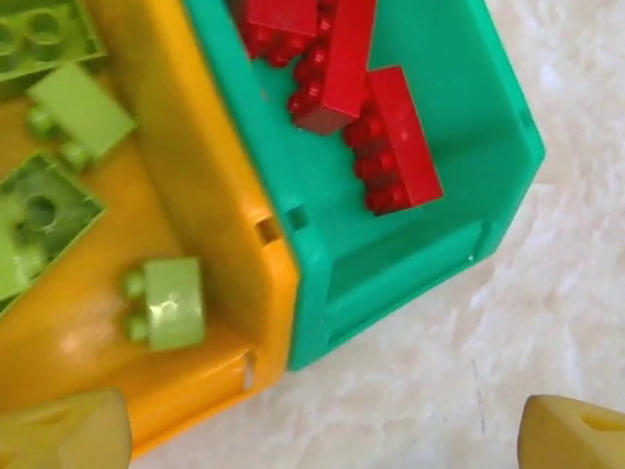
Suppose the robot spins its wrist half a turn around the camera's viewing axis. Would the red lego seen at (327, 99) then appear left or right of the lime green lego seen at (73, 106)?
Answer:
Left.
If an object at the centre and the lime green lego seen at (73, 106) were listed from right to left, would the lime green lego seen at (73, 106) be listed before or after the centre object?
Answer:
After.
